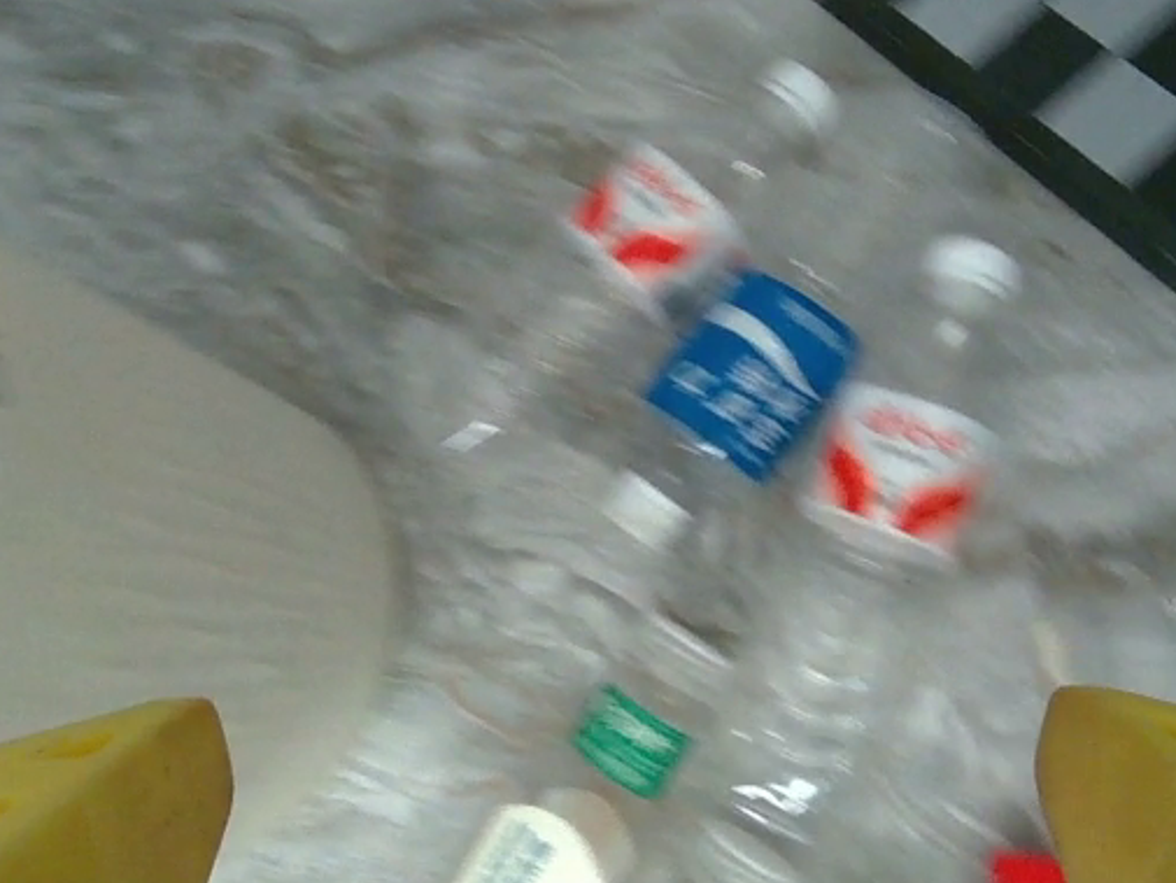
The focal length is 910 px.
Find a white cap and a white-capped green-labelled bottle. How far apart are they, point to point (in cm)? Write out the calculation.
White cap: pixel (790, 80), depth ≈ 38.8 cm
White-capped green-labelled bottle: pixel (546, 858), depth ≈ 31.6 cm
Gap in the image plane ≈ 31.3 cm
Depth gap = 38.8 - 31.6 = 7.2 cm
Total distance = √(gap in the image plane² + depth gap²) = √(31.3² + 7.2²) = 32.1 cm
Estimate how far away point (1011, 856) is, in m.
0.312
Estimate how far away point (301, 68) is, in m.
0.523
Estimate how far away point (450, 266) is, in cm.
46.1
